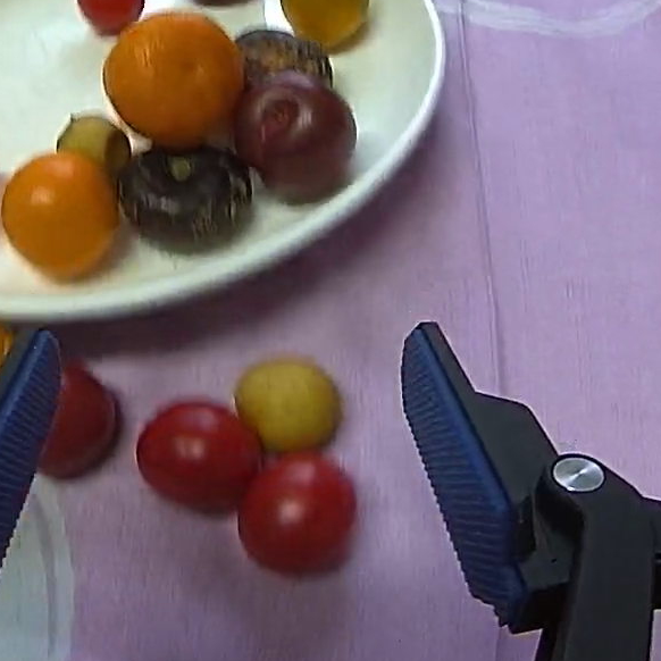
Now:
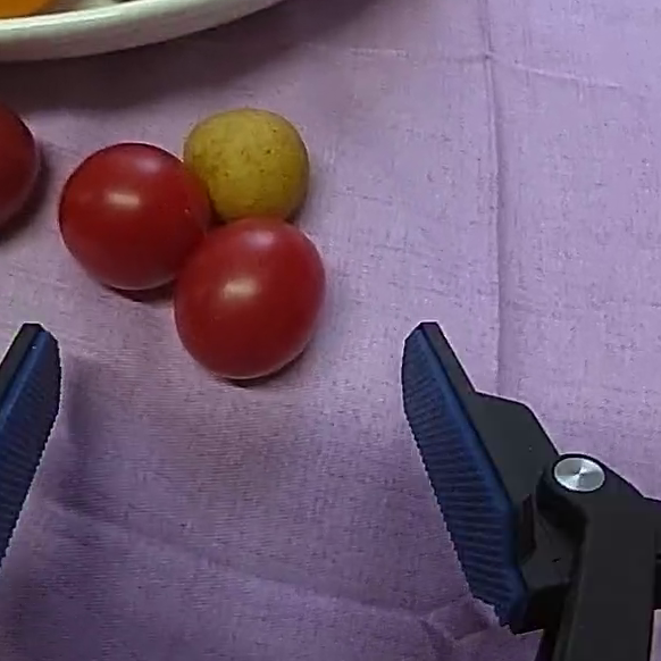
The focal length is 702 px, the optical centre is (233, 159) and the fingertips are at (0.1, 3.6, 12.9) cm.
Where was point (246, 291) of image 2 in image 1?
[295, 508]
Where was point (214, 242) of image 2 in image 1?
[266, 474]
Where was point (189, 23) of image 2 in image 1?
[228, 281]
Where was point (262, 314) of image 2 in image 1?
[309, 524]
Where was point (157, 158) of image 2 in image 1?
[214, 413]
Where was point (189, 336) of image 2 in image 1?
[251, 547]
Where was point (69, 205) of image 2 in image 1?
[145, 451]
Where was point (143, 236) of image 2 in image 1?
[208, 477]
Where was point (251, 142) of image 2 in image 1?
[290, 394]
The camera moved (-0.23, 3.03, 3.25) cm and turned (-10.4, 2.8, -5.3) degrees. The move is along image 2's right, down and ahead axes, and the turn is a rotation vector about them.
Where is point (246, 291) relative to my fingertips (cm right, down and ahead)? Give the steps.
In image 1: (295, 508)
Lens distortion: too large to triangulate
Estimated depth: about 12.0 cm
Right of the camera = (x - centre x) * depth / focal length = (246 - 233) * 12.0 / 702 = 0.2 cm
Down from the camera = (y - centre y) * depth / focal length = (291 - 159) * 12.0 / 702 = 2.3 cm
Offset = (right, down, depth) - fingertips = (0.2, 2.3, 12.0) - (0.1, 3.6, 12.9) = (0.1, -1.3, -0.9) cm
Is that point where the fingertips would close? maybe
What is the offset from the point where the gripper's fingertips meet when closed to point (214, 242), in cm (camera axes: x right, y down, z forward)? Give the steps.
In image 1: (266, 474)
Lens distortion: too large to triangulate
Estimated depth: about 12.8 cm
Right of the camera = (x - centre x) * depth / focal length = (214 - 233) * 12.8 / 702 = -0.3 cm
Down from the camera = (y - centre y) * depth / focal length = (242 - 159) * 12.8 / 702 = 1.5 cm
Offset = (right, down, depth) - fingertips = (-0.3, 1.5, 12.8) - (0.1, 3.6, 12.9) = (-0.4, -2.1, -0.1) cm
Is that point where the fingertips would close? no
